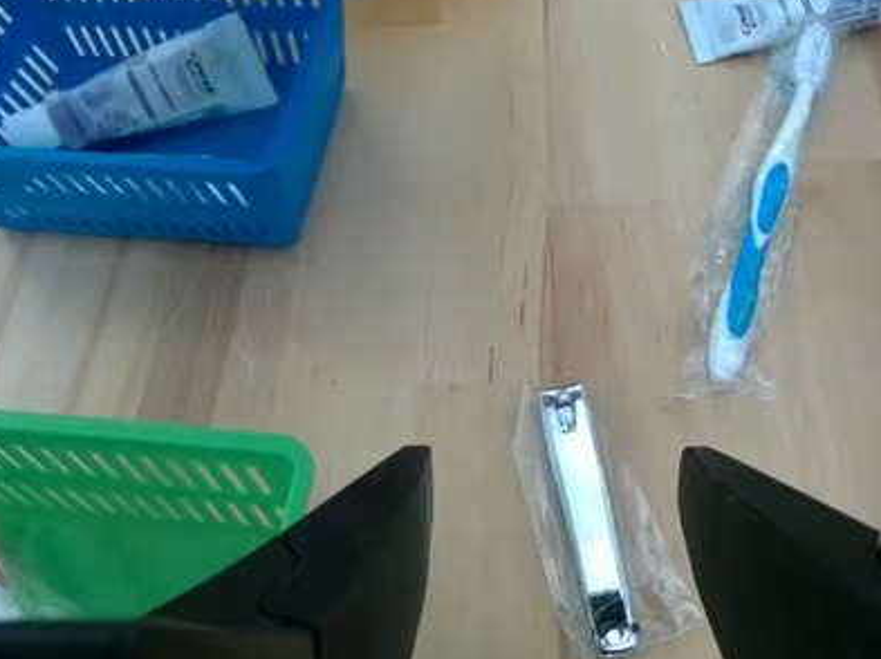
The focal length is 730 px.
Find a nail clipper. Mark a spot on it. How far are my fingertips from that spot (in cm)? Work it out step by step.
Where the fingertips would meet: at (561, 485), depth: about 11.0 cm
Nail clipper: at (583, 518), depth: about 20.9 cm
Forward = object depth - fingertip depth = 20.9 - 11.0 = 9.9 cm
Right of the fingertips: about 1.6 cm
Down from the fingertips: about 2.7 cm
Total distance = sqrt(forward^2 + right^2 + down^2) = sqrt(9.9^2 + 1.6^2 + 2.7^2) = 10.4 cm
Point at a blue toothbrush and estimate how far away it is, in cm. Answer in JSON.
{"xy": [756, 216], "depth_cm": 25.4}
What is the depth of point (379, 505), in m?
0.08
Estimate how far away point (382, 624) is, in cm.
7.8
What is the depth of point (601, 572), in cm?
20.2
